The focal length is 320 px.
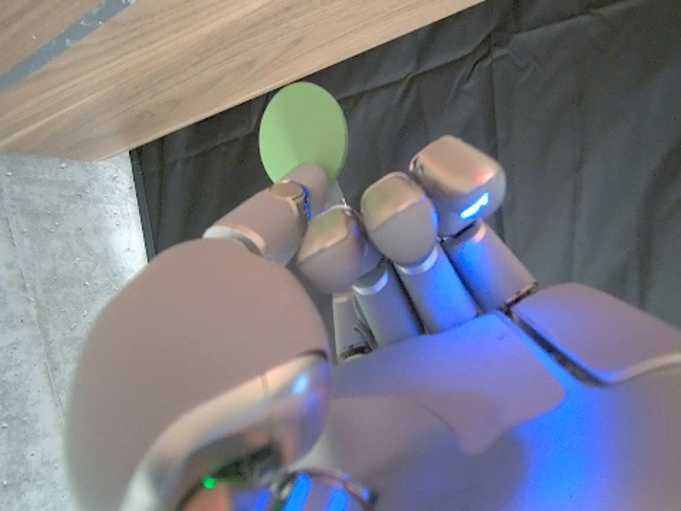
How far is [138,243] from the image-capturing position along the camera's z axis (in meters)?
0.840

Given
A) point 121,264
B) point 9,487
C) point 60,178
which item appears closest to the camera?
point 9,487

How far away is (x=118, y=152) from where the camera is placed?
28.80 inches

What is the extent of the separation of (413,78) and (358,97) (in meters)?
0.093

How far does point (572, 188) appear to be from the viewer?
0.445 meters

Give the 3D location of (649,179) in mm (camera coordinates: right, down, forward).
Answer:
(433, -98, 413)

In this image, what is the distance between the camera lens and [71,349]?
2.241ft

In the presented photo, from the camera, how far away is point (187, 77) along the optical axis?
0.494 m

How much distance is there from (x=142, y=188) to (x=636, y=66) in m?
0.943

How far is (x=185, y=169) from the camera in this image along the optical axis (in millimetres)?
702

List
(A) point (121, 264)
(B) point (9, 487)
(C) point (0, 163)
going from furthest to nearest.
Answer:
(A) point (121, 264) → (C) point (0, 163) → (B) point (9, 487)

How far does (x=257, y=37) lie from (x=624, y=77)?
0.495 meters

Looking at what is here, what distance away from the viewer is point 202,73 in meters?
0.489

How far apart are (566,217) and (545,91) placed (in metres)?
0.171

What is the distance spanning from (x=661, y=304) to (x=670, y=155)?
0.195 m

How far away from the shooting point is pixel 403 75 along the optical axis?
0.501m

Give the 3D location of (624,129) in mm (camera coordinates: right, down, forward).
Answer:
(396, -160, 414)

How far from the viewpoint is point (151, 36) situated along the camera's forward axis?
0.400 meters

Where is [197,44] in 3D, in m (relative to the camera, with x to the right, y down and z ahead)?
(-0.181, -0.249, 0.428)

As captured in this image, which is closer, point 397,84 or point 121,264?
point 397,84

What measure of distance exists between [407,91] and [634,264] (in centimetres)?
41.7

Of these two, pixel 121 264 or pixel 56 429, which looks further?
pixel 121 264

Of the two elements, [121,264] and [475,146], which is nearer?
[475,146]
